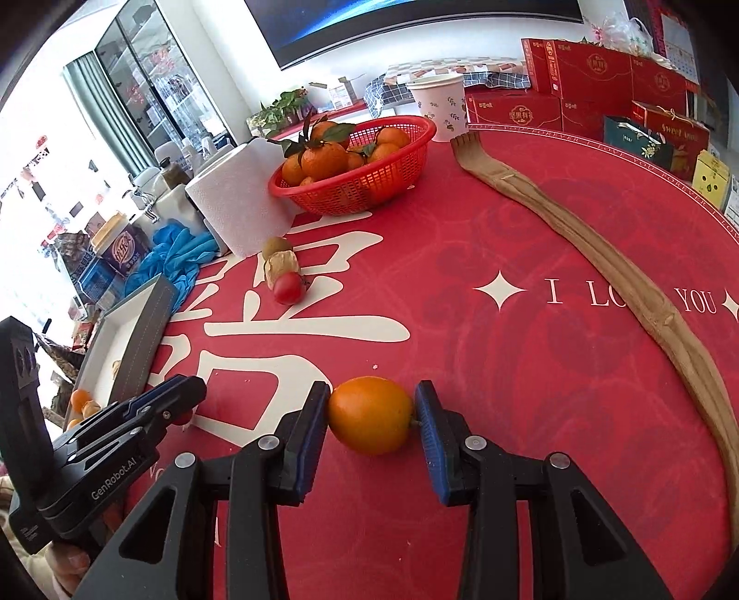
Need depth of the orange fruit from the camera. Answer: 9.6 cm.
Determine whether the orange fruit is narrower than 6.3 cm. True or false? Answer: True.
